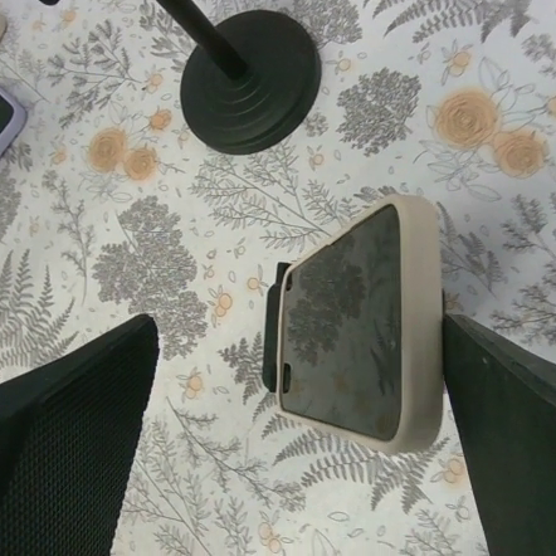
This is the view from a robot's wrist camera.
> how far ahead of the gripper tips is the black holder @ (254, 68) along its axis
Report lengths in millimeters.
Around 273 mm.
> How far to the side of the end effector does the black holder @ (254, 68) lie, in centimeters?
Left: 3.3 cm.
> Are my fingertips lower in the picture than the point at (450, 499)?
No.
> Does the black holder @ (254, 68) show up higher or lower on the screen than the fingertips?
Higher.
